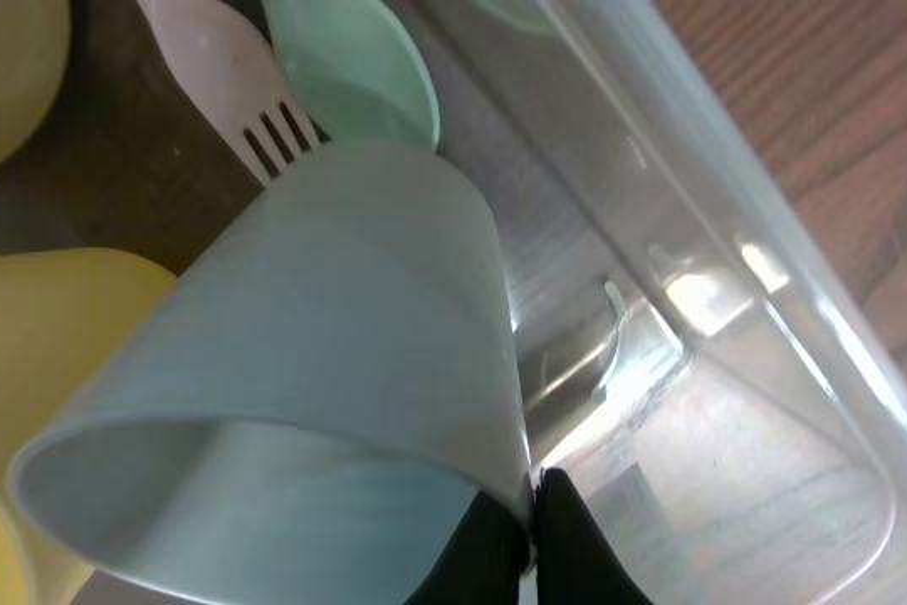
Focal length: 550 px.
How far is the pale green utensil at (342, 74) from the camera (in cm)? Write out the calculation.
Physical size ≈ 3.7 cm
Endpoints: (286, 74), (427, 74)
Size in pixels = 427 - 286 = 141 px
Distance = focal length × physical size / size in pixels = 550 × 3.7 / 141 = 14.4 cm
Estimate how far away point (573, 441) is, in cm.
17.7
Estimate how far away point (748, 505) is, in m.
0.187
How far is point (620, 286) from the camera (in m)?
0.165
